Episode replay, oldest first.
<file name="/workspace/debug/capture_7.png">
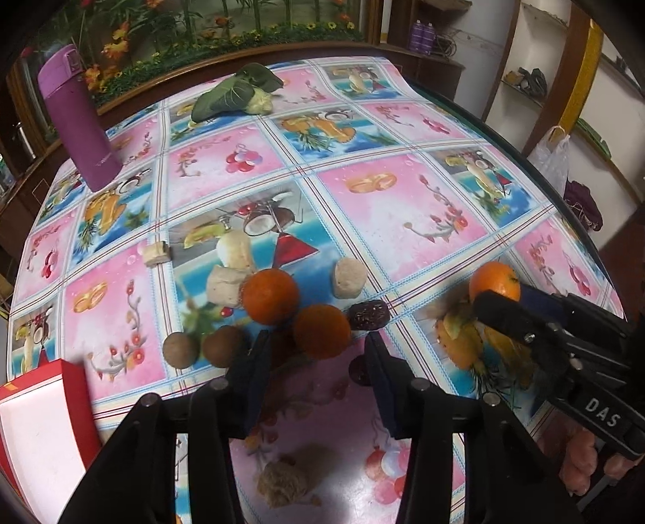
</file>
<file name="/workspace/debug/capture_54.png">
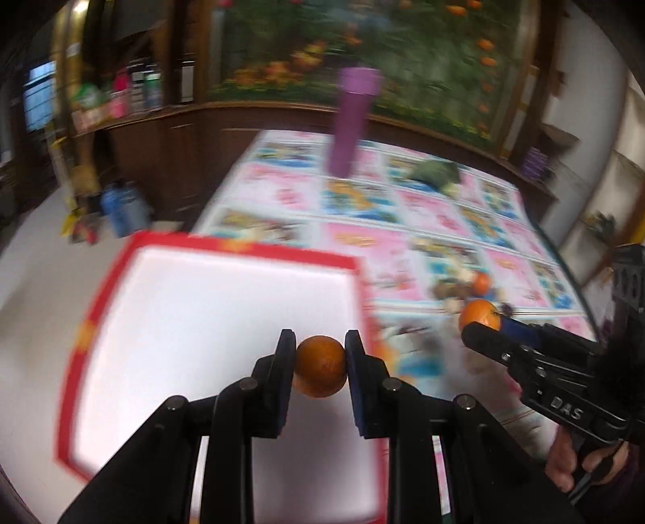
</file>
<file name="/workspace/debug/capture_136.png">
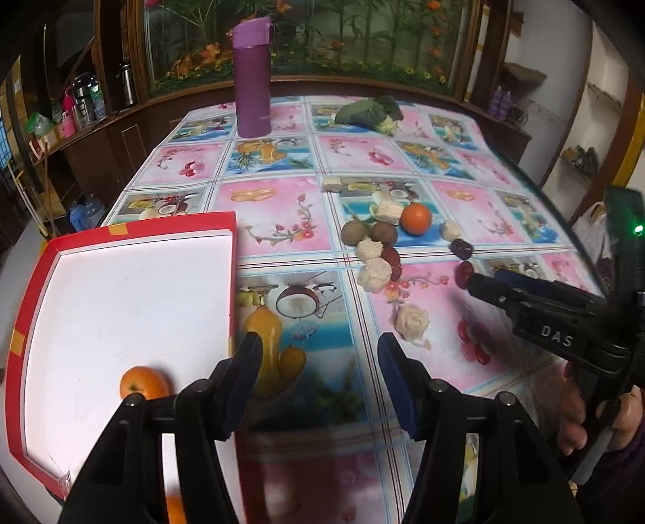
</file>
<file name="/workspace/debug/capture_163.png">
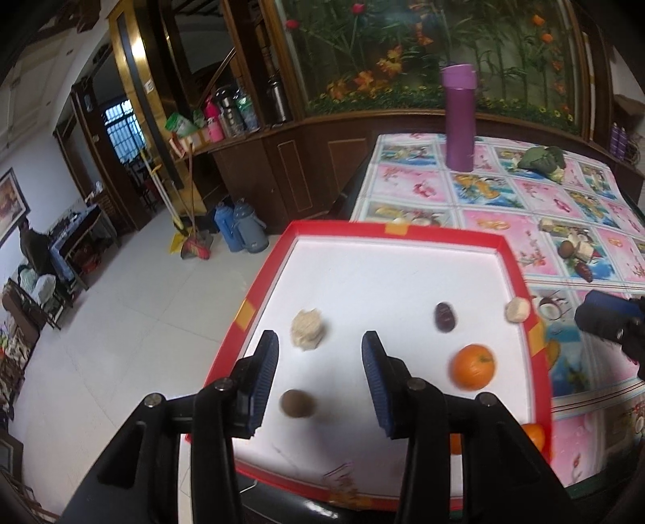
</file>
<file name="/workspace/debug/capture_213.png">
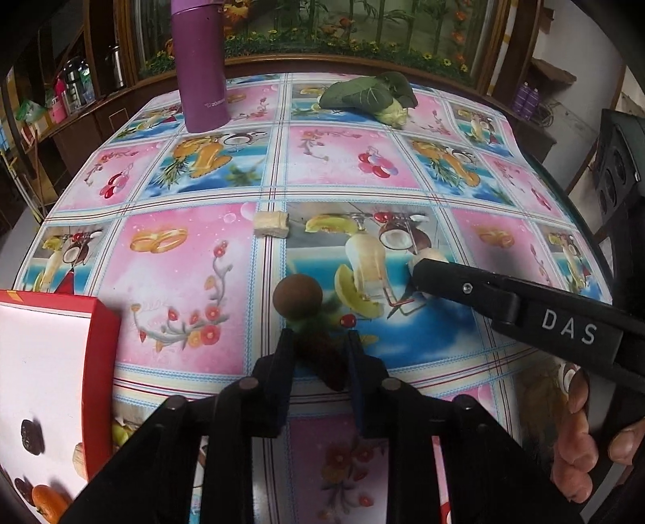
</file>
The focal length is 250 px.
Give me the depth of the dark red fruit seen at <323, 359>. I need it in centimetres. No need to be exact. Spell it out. twelve centimetres
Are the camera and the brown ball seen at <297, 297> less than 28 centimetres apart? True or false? true
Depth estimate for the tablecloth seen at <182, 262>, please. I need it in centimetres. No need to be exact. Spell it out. fifteen centimetres
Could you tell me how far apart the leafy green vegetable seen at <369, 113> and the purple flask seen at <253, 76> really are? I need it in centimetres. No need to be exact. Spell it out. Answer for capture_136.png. twenty-three centimetres
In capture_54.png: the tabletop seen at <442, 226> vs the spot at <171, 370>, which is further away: the tabletop seen at <442, 226>
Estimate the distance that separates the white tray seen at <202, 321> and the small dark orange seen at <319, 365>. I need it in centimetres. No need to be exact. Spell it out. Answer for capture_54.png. fifteen centimetres
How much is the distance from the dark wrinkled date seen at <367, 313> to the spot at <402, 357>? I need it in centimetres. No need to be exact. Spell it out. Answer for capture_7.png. four centimetres
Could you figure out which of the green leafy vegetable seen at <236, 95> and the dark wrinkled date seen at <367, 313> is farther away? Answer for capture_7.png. the green leafy vegetable
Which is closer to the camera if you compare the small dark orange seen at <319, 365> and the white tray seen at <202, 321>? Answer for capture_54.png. the small dark orange
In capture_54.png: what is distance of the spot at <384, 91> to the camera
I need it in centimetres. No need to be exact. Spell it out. one hundred six centimetres
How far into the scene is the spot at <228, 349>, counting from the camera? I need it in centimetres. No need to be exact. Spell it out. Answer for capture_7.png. thirteen centimetres
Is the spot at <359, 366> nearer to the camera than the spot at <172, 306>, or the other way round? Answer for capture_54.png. the spot at <359, 366>
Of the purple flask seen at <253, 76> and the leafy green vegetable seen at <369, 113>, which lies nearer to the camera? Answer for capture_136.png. the purple flask
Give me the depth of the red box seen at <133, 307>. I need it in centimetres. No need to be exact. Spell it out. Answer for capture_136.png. seventeen centimetres
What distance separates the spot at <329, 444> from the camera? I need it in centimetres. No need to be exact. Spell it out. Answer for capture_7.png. twelve centimetres
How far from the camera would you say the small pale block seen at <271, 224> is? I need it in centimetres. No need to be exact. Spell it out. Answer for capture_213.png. fifteen centimetres
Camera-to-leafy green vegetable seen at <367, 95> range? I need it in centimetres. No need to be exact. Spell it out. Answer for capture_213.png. twenty-seven centimetres
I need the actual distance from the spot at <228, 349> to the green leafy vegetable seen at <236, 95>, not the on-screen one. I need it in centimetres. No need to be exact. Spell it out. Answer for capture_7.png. thirty-three centimetres
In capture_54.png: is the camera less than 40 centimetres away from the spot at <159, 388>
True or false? true
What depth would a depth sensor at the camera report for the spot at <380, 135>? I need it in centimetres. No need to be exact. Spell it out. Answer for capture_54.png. one hundred seventeen centimetres
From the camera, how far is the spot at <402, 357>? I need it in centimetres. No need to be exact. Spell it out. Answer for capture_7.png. fourteen centimetres
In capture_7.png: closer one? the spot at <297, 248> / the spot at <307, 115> the spot at <297, 248>
